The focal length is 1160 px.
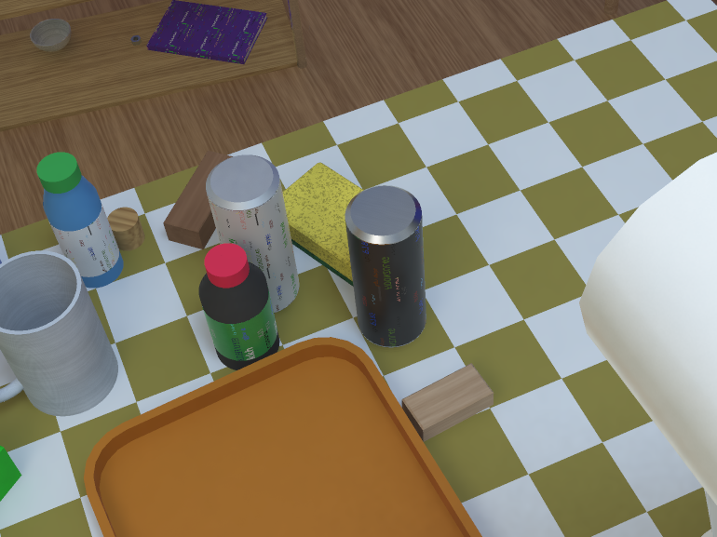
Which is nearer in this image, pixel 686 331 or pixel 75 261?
pixel 686 331

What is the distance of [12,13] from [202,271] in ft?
4.495

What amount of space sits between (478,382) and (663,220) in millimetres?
498

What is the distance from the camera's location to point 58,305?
2.866 feet

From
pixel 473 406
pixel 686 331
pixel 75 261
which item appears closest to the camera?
pixel 686 331

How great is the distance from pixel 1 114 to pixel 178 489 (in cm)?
170.4

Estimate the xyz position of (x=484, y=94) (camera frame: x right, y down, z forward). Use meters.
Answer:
(0.114, -0.157, 1.044)

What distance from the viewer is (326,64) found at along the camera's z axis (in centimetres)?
238.6

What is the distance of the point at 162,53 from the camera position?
7.959 feet

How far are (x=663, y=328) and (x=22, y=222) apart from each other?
1.974 m

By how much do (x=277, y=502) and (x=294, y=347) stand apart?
12.0 cm

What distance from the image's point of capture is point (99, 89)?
93.38 inches

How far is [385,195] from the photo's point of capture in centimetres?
80.1

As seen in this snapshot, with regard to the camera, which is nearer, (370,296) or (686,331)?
(686,331)

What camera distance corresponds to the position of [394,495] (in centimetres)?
80.6

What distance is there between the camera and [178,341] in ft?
2.962

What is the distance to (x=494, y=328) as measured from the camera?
2.915 ft

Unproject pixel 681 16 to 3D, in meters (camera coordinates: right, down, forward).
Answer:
(0.304, -0.238, 1.089)

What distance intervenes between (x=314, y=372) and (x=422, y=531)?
6.00 inches

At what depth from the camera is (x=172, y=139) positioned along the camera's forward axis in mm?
2286

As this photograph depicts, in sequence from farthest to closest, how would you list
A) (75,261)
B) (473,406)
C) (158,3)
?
(158,3)
(75,261)
(473,406)

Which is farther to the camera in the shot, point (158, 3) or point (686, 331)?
point (158, 3)

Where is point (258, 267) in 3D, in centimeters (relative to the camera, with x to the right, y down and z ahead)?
(-7.3, -0.1, 84.7)
